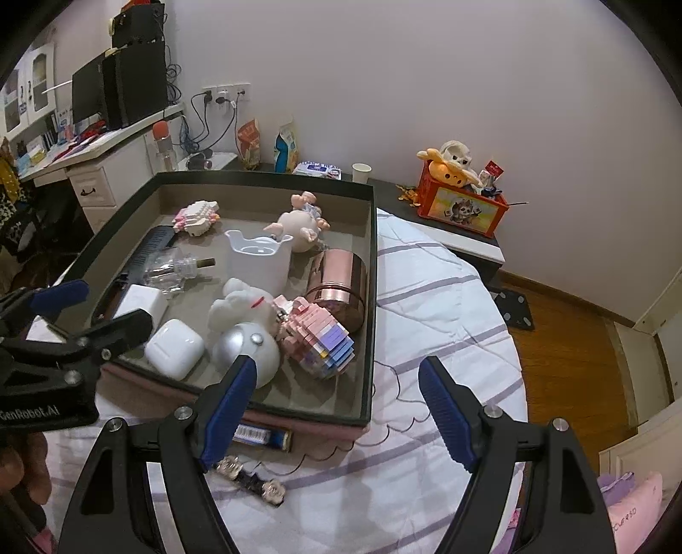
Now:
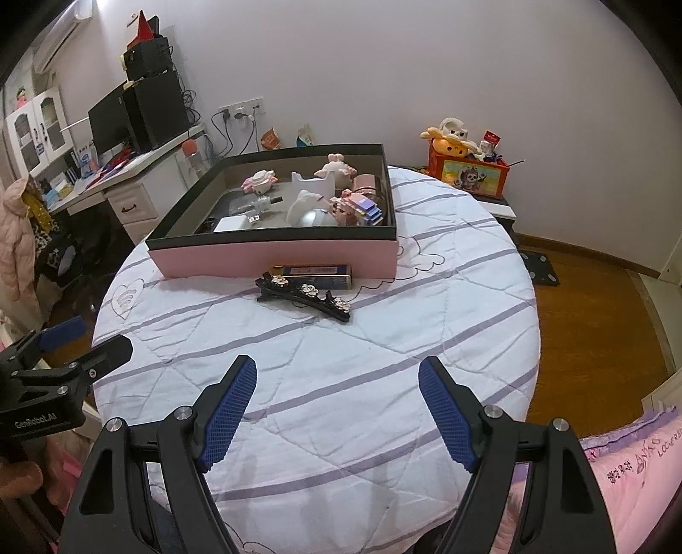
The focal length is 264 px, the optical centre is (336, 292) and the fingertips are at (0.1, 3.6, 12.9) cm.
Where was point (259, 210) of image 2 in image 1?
[181, 276]
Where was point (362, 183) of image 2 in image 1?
[331, 275]
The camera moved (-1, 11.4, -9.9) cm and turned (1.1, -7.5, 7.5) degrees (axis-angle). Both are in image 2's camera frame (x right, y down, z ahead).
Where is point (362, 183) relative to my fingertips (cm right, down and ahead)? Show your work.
In image 1: (331, 275)
Lens distortion: too large to triangulate
Depth ≈ 29.0 cm
Right of the camera ≈ 3.1 cm
Down from the camera ≈ -12.8 cm
From the fingertips = (right, down, depth) - fingertips = (3.1, -12.8, 29.0) - (0.1, 3.6, 12.9) = (3.0, -16.4, 16.1) cm
Would the fingertips close on that exact spot? no
